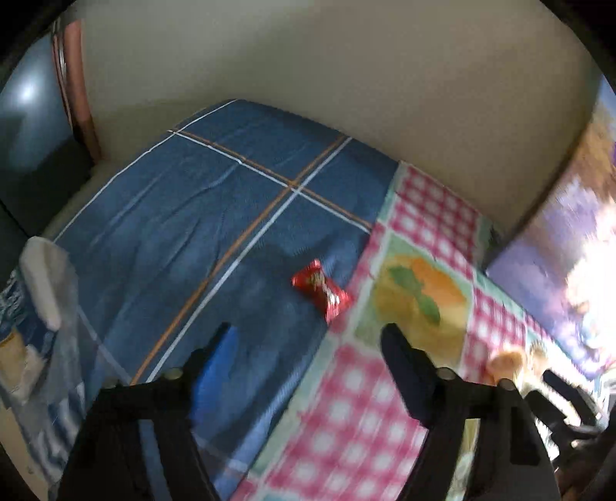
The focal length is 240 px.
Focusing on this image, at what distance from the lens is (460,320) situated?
0.637ft

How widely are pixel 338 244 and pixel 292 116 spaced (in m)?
0.228

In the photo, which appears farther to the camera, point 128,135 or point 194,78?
point 128,135

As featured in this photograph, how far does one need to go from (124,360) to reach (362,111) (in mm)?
378

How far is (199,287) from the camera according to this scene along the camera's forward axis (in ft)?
0.543

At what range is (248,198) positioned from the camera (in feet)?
0.697

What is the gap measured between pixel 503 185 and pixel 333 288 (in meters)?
0.296

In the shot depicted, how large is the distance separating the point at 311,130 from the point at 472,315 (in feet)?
1.001

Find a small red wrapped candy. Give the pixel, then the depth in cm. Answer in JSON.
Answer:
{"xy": [322, 288], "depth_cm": 16.9}

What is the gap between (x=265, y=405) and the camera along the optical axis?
13.7 centimetres

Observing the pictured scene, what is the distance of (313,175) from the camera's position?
243mm

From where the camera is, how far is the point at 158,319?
147 mm

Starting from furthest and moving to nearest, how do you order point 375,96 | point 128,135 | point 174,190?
point 128,135 → point 375,96 → point 174,190

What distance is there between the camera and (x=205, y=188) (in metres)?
0.210

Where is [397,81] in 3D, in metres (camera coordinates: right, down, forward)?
(0.115, -0.233, 0.217)

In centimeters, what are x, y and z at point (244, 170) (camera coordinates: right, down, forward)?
(-6.6, -9.9, 23.0)

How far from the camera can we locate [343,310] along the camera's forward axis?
0.177m

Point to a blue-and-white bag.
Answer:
(35, 328)

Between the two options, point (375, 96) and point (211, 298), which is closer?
point (211, 298)
